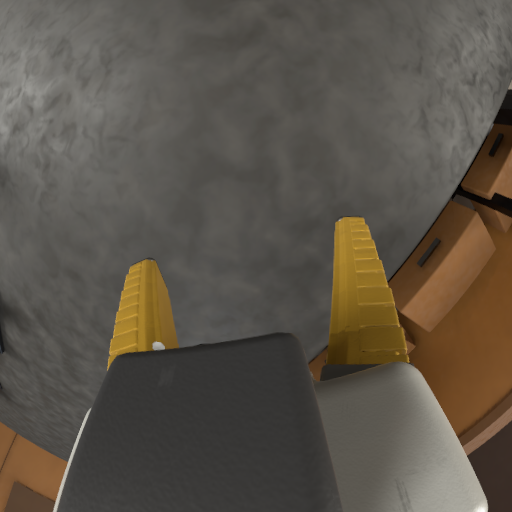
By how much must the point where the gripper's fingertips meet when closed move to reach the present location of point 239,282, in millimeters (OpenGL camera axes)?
(-16, -36, -172)

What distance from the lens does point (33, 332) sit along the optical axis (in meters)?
0.37

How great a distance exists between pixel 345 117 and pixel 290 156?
84 mm

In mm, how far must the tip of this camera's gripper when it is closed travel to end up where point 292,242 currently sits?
160

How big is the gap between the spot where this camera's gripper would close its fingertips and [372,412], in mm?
138

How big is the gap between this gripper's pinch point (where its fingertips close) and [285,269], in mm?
174

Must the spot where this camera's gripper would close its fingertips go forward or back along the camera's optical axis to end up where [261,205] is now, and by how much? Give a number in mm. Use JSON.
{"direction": "forward", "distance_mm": 128}

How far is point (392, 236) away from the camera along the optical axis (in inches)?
12.77

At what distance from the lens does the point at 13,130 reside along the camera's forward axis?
0.21 meters

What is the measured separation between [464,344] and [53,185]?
1635 millimetres

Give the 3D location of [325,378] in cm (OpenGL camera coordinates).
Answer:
(1.7, -3.1, -5.7)

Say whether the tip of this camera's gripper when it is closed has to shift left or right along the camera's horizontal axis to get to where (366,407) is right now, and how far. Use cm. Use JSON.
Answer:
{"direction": "right", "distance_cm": 2.7}

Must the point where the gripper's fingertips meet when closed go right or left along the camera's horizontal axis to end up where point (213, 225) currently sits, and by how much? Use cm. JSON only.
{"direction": "left", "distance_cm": 4.6}

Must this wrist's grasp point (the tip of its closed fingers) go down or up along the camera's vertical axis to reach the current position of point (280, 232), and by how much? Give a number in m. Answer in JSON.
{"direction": "up", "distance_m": 0.029}

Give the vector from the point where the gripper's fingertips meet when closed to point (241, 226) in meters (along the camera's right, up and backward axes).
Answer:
(-0.012, 0.035, -0.138)

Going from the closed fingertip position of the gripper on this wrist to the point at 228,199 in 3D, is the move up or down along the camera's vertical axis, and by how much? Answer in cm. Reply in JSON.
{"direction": "up", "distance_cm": 6.6}

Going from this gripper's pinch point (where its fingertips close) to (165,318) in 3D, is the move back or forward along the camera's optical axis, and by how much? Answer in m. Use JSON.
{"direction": "back", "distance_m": 0.054}

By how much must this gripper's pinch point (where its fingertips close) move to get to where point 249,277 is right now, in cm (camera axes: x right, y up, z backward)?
(-0.3, -2.9, -16.9)

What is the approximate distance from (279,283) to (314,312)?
0.259 ft

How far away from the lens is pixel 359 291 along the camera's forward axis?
86 millimetres
